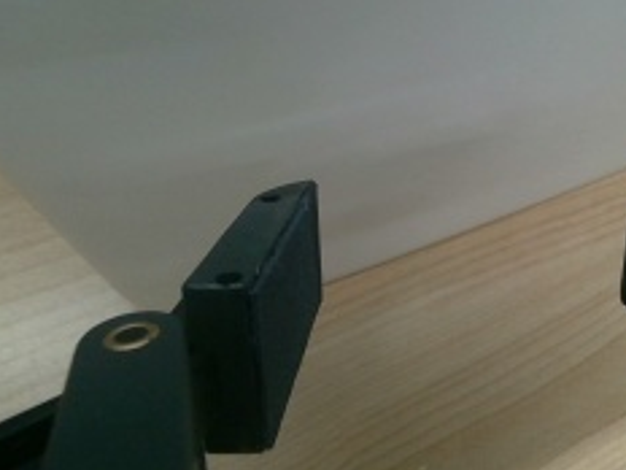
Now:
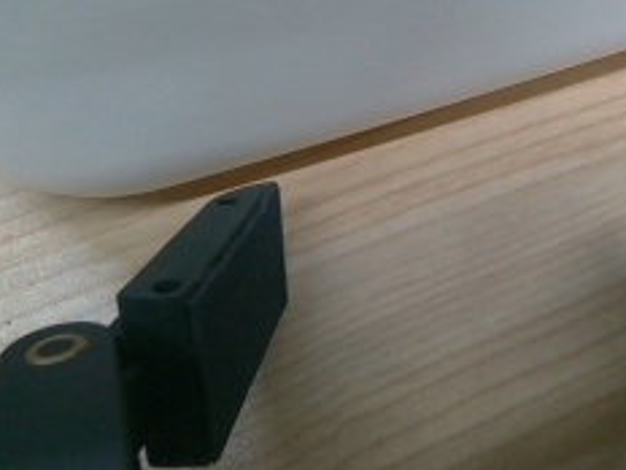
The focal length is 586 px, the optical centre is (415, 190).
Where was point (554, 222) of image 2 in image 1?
[457, 320]
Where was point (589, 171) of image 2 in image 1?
[477, 288]
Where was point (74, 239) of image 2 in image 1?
hidden
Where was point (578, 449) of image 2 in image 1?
[469, 446]
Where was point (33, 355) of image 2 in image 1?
on the gripper
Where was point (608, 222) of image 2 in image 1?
[486, 319]
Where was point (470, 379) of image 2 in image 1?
[412, 412]
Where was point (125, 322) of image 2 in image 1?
on the gripper
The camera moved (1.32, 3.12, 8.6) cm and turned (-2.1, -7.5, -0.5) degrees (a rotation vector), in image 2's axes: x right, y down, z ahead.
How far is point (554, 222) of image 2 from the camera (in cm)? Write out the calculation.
Same point in image 1: (457, 320)
Lens distortion: small
Corrected for the turn = (457, 320) rotated by (2.1, 7.5, 0.5) degrees = (534, 300)
Shift in y = 300 - 222 = 78 px
Pixels from centre = 300 - 190 = 110 px
Depth = (focal length * move down - pixels from centre * move ahead) / shift = (586 * 3.12 - 110 * 8.6) / 78 = (1828.32 - 946) / 78 = 882.32 / 78 = 11.3 cm
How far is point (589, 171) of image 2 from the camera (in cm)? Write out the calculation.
Same point in image 1: (477, 288)
Lens distortion: small
Corrected for the turn = (477, 288) rotated by (2.1, 7.5, 0.5) degrees = (555, 269)
Shift in y = 269 - 171 = 98 px
Pixels from centre = 269 - 190 = 79 px
Depth = (focal length * move down - pixels from centre * move ahead) / shift = (586 * 3.12 - 79 * 8.6) / 98 = (1828.32 - 679.4) / 98 = 1148.92 / 98 = 11.7 cm
